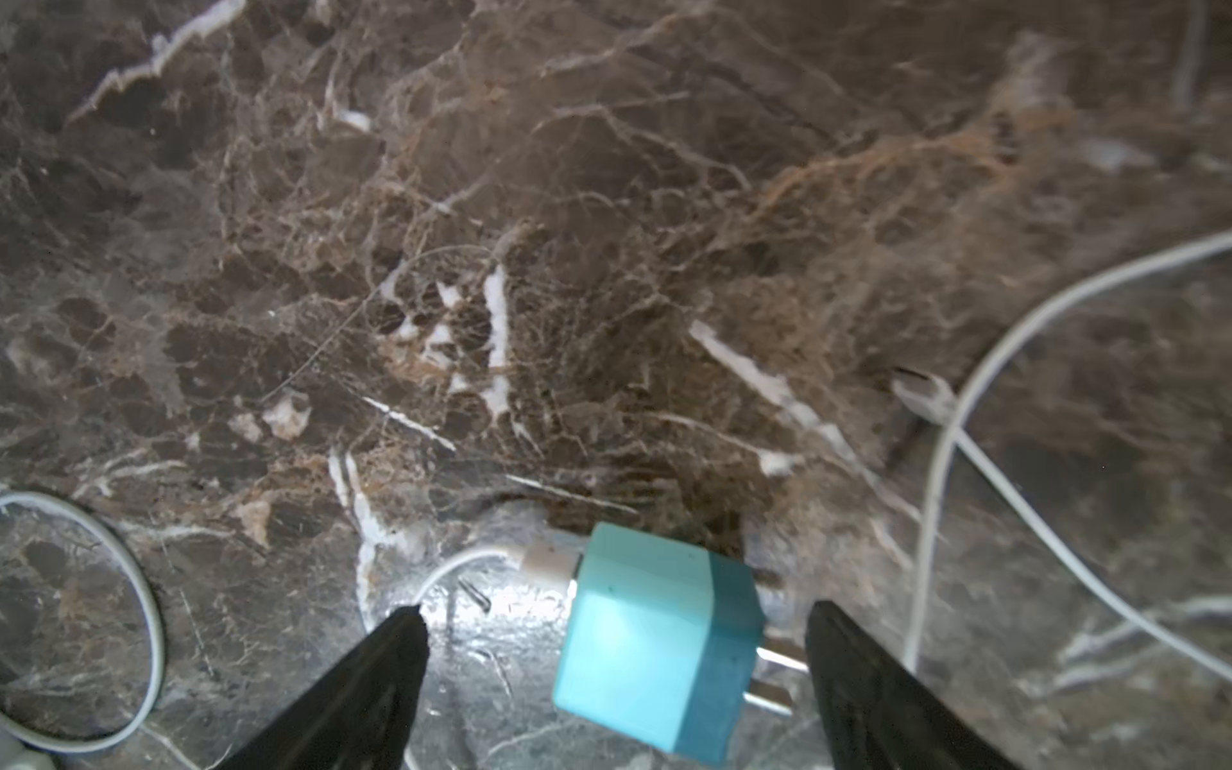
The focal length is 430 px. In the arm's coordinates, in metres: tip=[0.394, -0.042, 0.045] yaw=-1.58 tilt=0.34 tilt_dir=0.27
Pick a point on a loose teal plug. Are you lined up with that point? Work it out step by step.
Loose teal plug: at (657, 643)
Where the gripper would land: (619, 605)
Error right in the image ~ 0.009 m
Error up in the image ~ -0.008 m
Image right, in the arm's axes = (cos(yaw), sin(yaw)) = (cos(-1.58), sin(-1.58)) = (-0.009, -1.000)
Image up, in the arm's axes = (-sin(yaw), cos(yaw)) = (1.000, -0.009)
Move = error right * image right + error up * image up = 0.009 * (-0.009, -1.000) + (-0.008) * (1.000, -0.009) = (-0.008, -0.009) m
Goal = tip + move = (0.394, -0.042) + (-0.008, -0.009) = (0.386, -0.051) m
Distance to move = sqrt((-0.008)**2 + (-0.009)**2) = 0.012 m
Lined up (within 0.02 m)? 0.012 < 0.02, so yes
